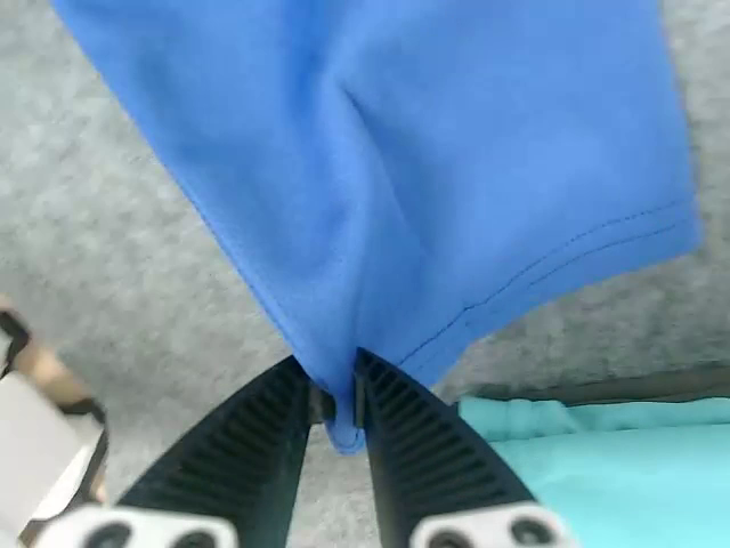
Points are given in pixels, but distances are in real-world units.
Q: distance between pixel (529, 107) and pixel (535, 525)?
The distance is about 12.7 cm.
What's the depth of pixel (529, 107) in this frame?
16.1 cm or so.
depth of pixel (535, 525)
Depth: 7.4 cm.
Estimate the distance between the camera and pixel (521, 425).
Roughly 19.4 cm from the viewpoint.
